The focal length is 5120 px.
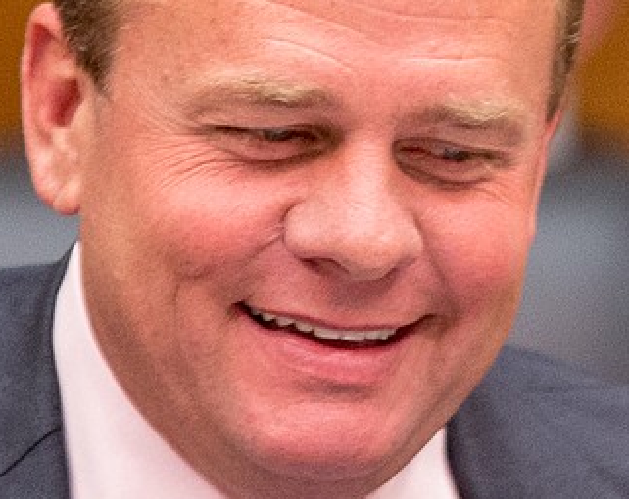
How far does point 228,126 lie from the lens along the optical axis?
3134 mm

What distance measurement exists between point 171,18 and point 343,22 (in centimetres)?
13

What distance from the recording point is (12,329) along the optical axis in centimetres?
354

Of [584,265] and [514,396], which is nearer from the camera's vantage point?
[514,396]

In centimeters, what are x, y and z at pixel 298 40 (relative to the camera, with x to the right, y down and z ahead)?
(-1, -13, 310)

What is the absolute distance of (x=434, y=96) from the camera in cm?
314

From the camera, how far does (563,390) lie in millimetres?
3921

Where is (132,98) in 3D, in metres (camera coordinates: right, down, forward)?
(-0.11, -0.09, 3.22)

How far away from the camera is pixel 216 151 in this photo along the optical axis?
3.16 metres

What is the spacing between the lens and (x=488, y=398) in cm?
381

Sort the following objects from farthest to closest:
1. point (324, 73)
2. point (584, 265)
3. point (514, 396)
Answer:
point (584, 265) > point (514, 396) > point (324, 73)

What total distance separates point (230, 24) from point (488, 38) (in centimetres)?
18

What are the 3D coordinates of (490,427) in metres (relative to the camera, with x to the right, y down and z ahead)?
(0.13, 0.13, 3.76)

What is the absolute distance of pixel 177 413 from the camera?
3.31 meters

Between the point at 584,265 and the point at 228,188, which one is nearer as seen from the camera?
the point at 228,188

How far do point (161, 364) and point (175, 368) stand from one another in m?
0.01

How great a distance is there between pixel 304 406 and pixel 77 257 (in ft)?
1.47

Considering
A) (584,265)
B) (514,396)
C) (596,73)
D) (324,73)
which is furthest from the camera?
(596,73)

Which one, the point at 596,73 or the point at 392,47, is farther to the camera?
the point at 596,73

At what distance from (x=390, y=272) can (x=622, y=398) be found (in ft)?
2.44

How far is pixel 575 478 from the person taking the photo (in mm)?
3714

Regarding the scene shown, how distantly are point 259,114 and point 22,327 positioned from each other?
1.58 ft

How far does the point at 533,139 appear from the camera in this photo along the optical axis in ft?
11.0
